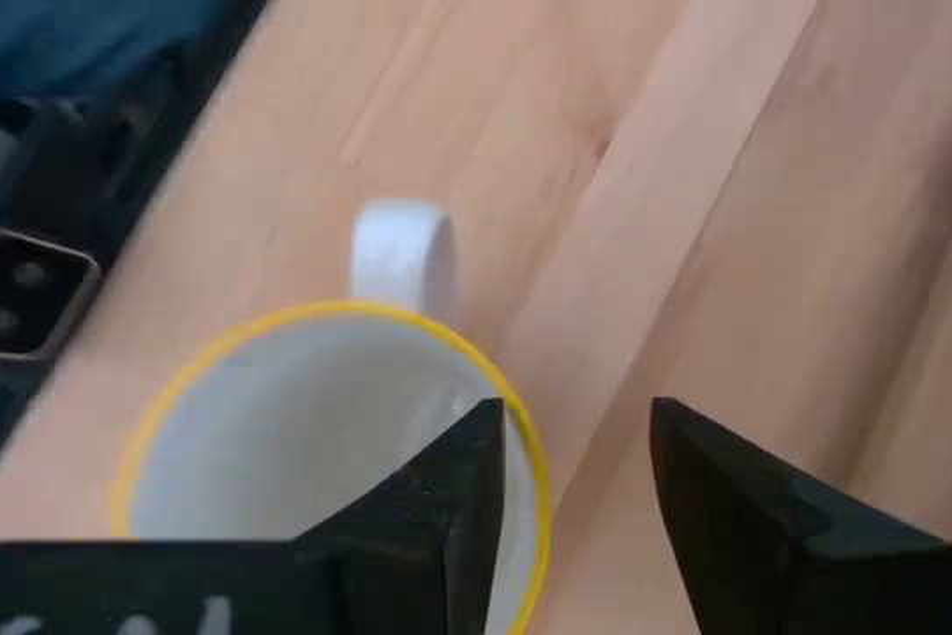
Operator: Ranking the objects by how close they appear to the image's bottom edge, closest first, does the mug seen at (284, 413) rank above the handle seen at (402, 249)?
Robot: Yes
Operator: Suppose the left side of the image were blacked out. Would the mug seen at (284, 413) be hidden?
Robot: Yes
